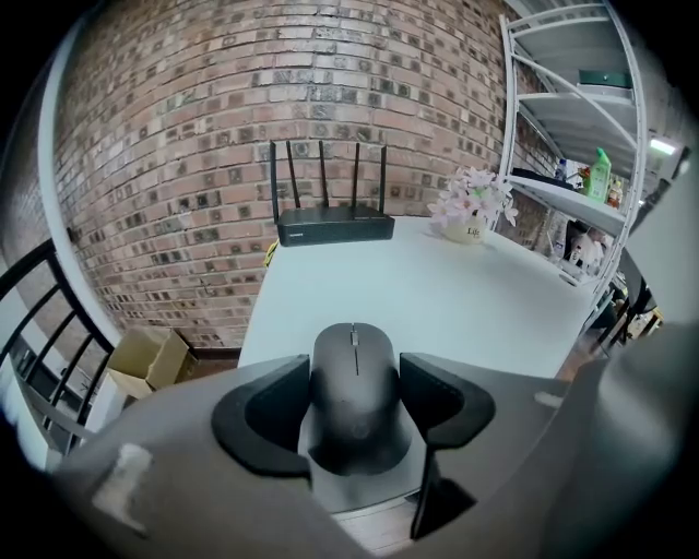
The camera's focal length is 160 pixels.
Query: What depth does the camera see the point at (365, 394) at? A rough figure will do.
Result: About 78 millimeters from the camera.
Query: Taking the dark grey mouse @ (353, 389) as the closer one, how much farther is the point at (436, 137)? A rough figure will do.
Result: Roughly 380 millimeters.
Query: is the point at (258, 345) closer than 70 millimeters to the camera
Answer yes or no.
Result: No
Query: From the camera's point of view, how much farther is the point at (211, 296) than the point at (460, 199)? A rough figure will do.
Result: 267 millimeters behind.
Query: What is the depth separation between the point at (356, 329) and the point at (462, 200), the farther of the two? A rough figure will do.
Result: Approximately 206 millimeters.
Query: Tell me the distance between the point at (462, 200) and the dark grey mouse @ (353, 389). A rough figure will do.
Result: Approximately 414 millimeters.
